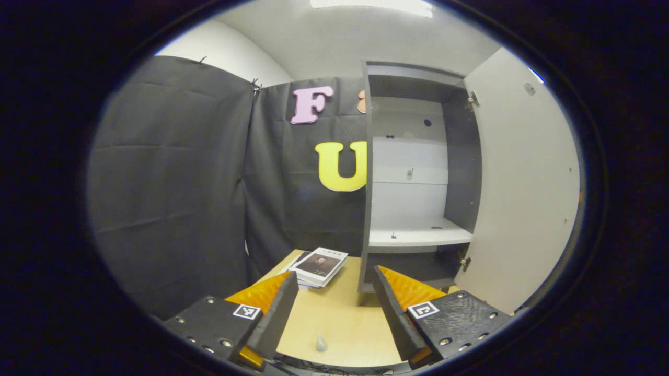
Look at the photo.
Give the depth of pixel <427, 106> relative to the camera. Measure in inches. Answer: approx. 25.2 inches
In this photo, does pixel <356, 171> lie less than 30 inches from the point the shot was taken from? Answer: no
Need depth of pixel <368, 313> from the camera. Measure in inches. Answer: approx. 18.0 inches
I want to know how far pixel <371, 257> is from the camera. Measure in inches. Answer: approx. 26.9 inches
Camera-to-pixel <200, 124> range? Measure in inches. Answer: approx. 28.4 inches
What's the depth of pixel <220, 165> in this frame? Measure in inches. Answer: approx. 34.6 inches
how far away is pixel <334, 227> from the camera in this shot
Measure in inches. Answer: approx. 38.5 inches
